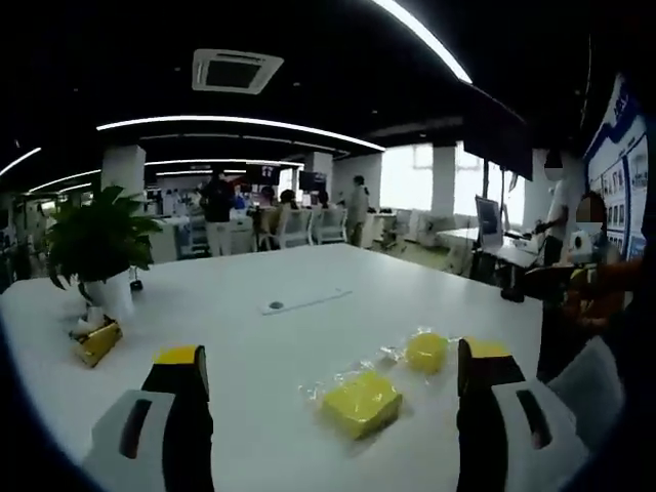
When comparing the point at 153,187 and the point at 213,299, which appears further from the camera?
the point at 153,187

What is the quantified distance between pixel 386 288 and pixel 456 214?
14.963 feet

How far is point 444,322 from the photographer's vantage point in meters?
0.468

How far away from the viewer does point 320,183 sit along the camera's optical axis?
3895 millimetres

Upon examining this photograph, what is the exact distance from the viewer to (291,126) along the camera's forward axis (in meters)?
3.958

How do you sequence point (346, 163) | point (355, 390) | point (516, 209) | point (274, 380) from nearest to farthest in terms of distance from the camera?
point (355, 390) → point (274, 380) → point (516, 209) → point (346, 163)

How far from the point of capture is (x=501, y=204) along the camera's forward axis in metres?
1.443

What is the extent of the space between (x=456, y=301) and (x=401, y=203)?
5354mm

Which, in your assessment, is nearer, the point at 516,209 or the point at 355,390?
the point at 355,390

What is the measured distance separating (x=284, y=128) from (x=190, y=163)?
9.526 feet

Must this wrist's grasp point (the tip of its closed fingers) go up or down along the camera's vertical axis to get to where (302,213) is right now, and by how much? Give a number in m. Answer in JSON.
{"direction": "up", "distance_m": 0.464}

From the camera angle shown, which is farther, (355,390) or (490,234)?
(490,234)

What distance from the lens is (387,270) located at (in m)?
0.875

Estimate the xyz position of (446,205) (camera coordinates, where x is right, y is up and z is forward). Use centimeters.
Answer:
(267.3, 95.6, 454.9)

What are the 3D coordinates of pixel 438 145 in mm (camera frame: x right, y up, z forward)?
(2627, 2516, 4527)

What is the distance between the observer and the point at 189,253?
8.597 ft

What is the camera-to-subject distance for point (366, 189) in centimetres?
382.8

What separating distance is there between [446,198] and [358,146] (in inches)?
122.04

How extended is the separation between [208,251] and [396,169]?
5.033 meters

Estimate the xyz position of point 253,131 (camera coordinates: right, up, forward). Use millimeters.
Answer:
(-1937, 2812, 4562)

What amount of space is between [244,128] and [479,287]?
17.536 ft

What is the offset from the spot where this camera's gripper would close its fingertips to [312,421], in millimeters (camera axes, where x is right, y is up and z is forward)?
(-25, -184, 95)

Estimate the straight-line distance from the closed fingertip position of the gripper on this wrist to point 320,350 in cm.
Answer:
29.9

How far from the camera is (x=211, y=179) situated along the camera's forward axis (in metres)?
2.386

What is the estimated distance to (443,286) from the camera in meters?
0.696

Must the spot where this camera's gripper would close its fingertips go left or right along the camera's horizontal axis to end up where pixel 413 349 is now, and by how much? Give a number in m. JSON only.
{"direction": "right", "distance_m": 0.142}

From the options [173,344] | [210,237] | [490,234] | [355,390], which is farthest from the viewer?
[210,237]
